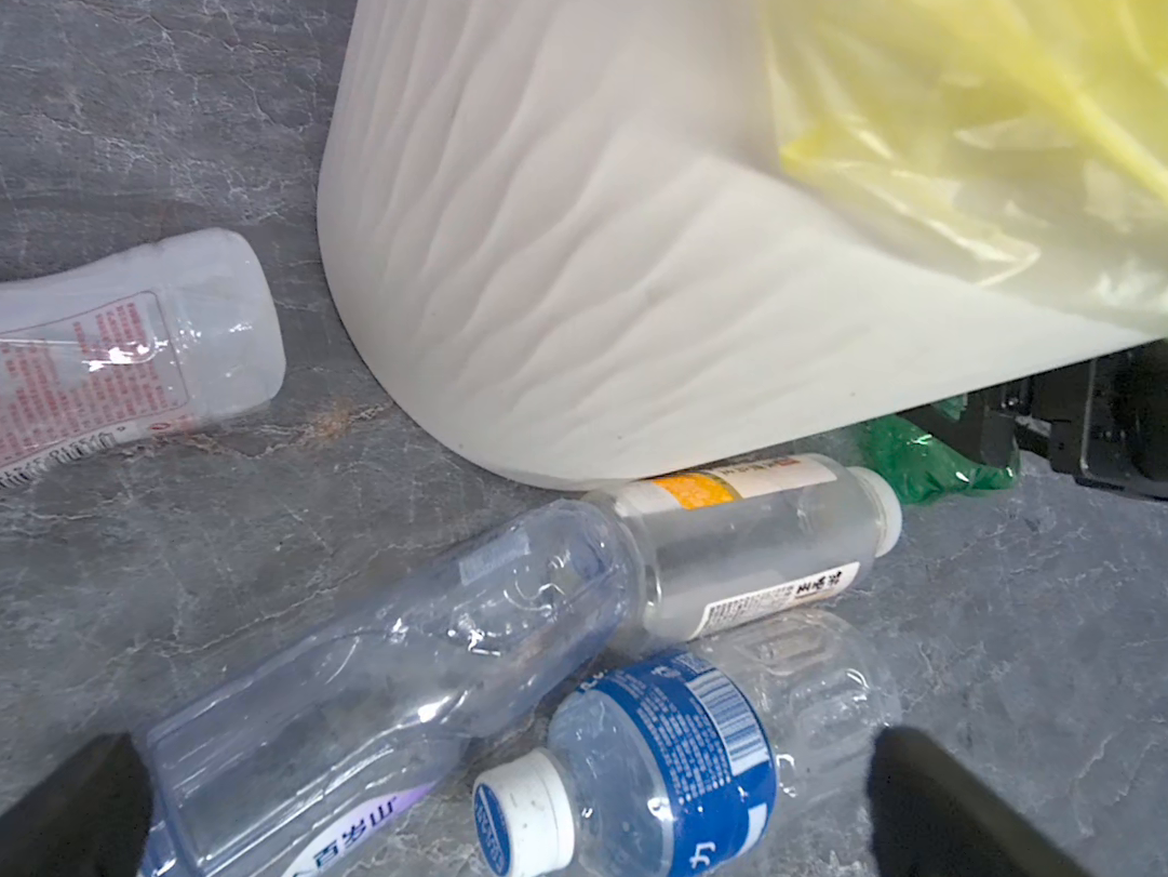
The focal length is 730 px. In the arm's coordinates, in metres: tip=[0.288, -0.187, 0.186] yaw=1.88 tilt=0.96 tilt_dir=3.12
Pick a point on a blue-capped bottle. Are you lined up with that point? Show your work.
Blue-capped bottle: at (720, 735)
Where the gripper would land if lowered vertically: (291, 746)
Gap right in the picture ≈ 0.134 m
Gap up in the picture ≈ 0.000 m
Picture right, in the arm's axes = (cos(yaw), sin(yaw)) = (cos(1.88), sin(1.88)) = (-0.304, 0.953)
Picture up, in the arm's axes = (-sin(yaw), cos(yaw)) = (-0.953, -0.304)
Move = gap right · picture right + gap up · picture up = 0.134 · (-0.304, 0.953) + 0.000 · (-0.953, -0.304) = (-0.041, 0.128) m
Target = tip + move = (0.288, -0.187) + (-0.041, 0.128) = (0.247, -0.059) m
Length of the move = √((-0.041)² + 0.128²) = 0.134 m
Lined up (within 0.02 m)? 0.134 ≥ 0.02, so no
